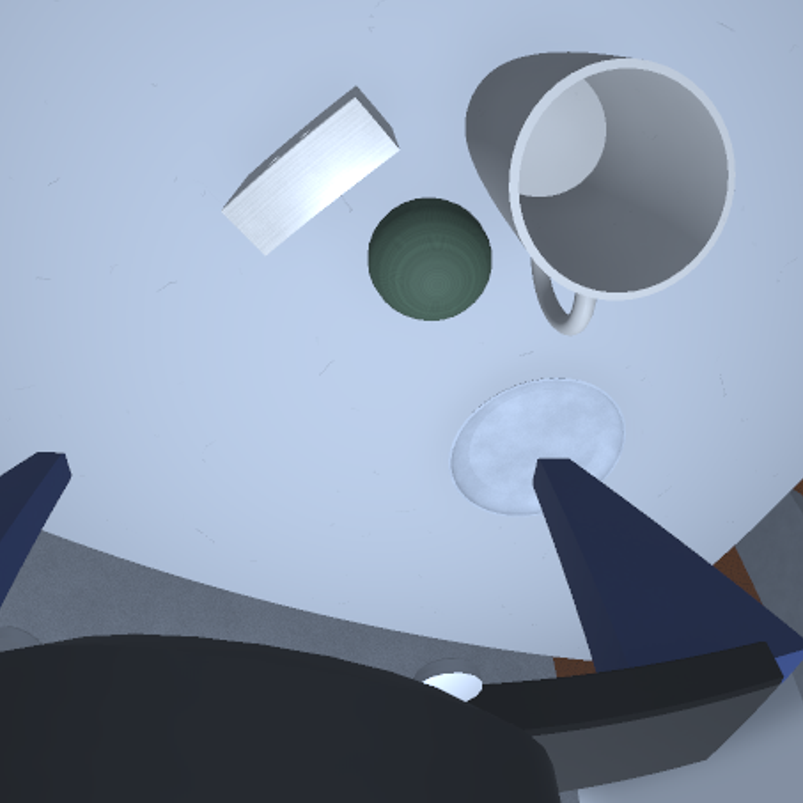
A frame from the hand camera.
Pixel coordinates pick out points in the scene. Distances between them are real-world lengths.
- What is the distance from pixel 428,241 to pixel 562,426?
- 8.2 in
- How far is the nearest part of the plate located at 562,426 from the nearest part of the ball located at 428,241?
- 3.4 in
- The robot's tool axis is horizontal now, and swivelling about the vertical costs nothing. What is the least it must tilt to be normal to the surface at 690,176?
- 0°
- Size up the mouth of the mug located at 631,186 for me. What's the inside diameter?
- 3.5 in
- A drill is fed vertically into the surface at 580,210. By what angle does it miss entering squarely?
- 86°
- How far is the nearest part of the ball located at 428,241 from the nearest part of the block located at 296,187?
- 1.2 in
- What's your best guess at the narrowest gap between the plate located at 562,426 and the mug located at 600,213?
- 3.4 in
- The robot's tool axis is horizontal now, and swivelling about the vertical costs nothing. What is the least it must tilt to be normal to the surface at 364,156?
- 90°
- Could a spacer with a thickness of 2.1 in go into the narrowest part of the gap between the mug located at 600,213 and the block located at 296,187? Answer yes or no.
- No
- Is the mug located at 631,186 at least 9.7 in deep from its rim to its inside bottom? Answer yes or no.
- No
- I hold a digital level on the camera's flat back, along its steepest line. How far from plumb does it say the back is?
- 53°
